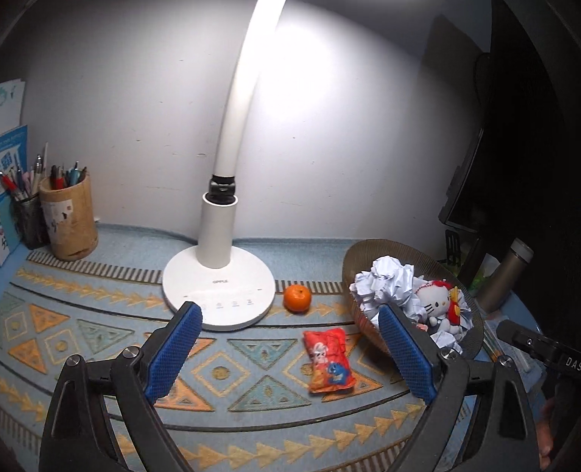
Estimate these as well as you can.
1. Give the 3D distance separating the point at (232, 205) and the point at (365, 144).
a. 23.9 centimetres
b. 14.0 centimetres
a. 23.9 centimetres
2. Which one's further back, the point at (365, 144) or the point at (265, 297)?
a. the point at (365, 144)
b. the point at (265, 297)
a. the point at (365, 144)
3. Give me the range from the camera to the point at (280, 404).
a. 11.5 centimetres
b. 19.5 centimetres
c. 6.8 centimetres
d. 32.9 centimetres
b. 19.5 centimetres
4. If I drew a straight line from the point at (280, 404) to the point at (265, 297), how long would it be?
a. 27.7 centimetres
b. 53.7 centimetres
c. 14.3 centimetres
c. 14.3 centimetres
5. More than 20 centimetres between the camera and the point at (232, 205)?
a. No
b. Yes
b. Yes
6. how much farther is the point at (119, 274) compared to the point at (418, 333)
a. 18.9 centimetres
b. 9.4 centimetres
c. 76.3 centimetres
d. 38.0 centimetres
a. 18.9 centimetres
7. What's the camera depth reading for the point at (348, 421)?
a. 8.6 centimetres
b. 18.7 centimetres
b. 18.7 centimetres
